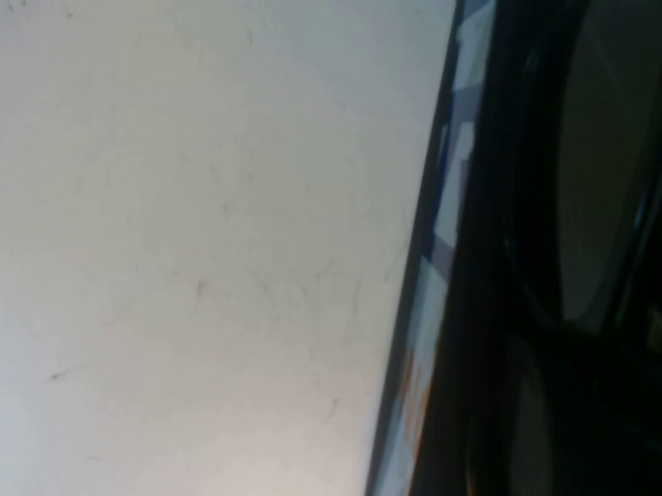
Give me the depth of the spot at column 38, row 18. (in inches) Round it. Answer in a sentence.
The z-distance from the camera to the spot at column 38, row 18 is 6 in.

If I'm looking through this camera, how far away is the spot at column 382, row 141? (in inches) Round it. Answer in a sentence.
Looking through the camera, the spot at column 382, row 141 is about 6 in away.

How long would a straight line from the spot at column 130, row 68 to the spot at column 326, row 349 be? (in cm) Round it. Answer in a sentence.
The actual distance between the spot at column 130, row 68 and the spot at column 326, row 349 is close to 9 cm.

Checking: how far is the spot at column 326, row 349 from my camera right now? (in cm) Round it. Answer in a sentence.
The depth of the spot at column 326, row 349 is 16 cm.

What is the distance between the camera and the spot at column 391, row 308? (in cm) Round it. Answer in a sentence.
In this image, the depth of the spot at column 391, row 308 is roughly 16 cm.

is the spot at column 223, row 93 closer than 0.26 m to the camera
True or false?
True

